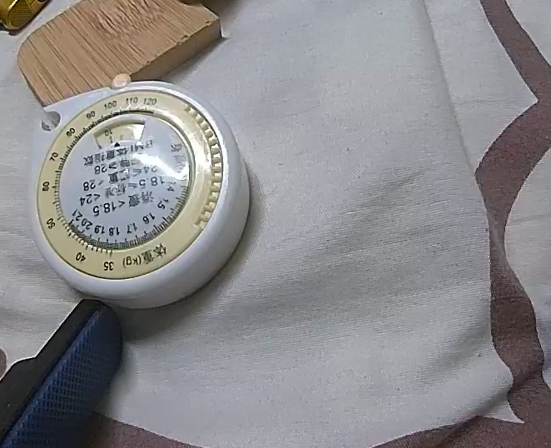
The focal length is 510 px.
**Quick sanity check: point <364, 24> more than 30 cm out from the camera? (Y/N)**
N.

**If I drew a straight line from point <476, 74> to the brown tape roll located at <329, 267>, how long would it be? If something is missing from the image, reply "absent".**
absent

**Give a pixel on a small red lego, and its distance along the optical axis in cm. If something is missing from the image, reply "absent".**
absent

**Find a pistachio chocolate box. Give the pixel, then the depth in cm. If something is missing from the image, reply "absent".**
absent

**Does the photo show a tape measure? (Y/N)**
Y.

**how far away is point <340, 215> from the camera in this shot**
Roughly 10.6 cm.

